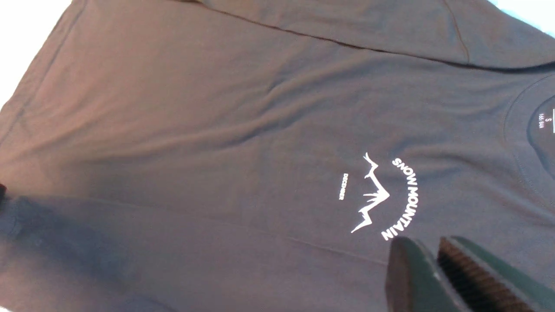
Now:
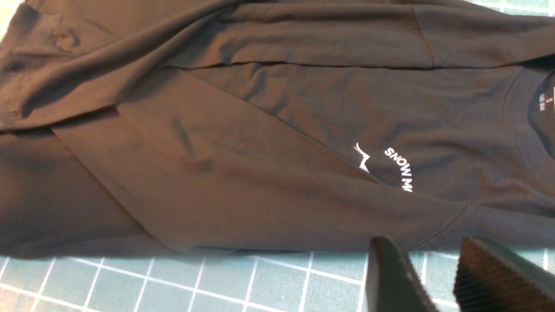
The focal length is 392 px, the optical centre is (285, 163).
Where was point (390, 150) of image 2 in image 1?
[397, 160]
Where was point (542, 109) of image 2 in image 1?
[541, 127]
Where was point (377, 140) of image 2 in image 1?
[385, 150]
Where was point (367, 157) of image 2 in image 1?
[375, 166]
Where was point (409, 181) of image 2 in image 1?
[415, 189]
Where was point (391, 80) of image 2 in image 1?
[400, 96]
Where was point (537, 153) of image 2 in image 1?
[536, 168]
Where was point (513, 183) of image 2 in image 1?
[512, 194]
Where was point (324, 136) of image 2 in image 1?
[335, 146]
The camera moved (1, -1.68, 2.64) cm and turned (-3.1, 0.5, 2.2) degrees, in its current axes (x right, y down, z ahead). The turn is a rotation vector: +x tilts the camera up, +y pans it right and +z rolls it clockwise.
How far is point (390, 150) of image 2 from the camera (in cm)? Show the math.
Same point in image 1: (397, 160)
Lens distortion: small
With the camera's turn undone = (397, 160) rotated by (3.1, -0.5, -2.2) degrees = (393, 135)
Parallax in y = 135 - 150 = -15 px
Pixels from centre = 135 - 163 = -28 px
Depth = (focal length * move down - pixels from centre * move ahead) / parallax = (392 * (-1.68) - (-28) * 2.64) / (-15) = (-658.56 - (-73.92)) / (-15) = -584.64 / (-15) = 39.0 cm
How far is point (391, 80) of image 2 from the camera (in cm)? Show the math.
Same point in image 1: (400, 96)
Lens distortion: small
With the camera's turn undone = (400, 96) rotated by (3.1, -0.5, -2.2) degrees = (394, 70)
Parallax in y = 70 - 80 = -10 px
Pixels from centre = 70 - 163 = -93 px
Depth = (focal length * move down - pixels from centre * move ahead) / parallax = (392 * (-1.68) - (-93) * 2.64) / (-10) = (-658.56 - (-245.52)) / (-10) = -413.04 / (-10) = 41.3 cm
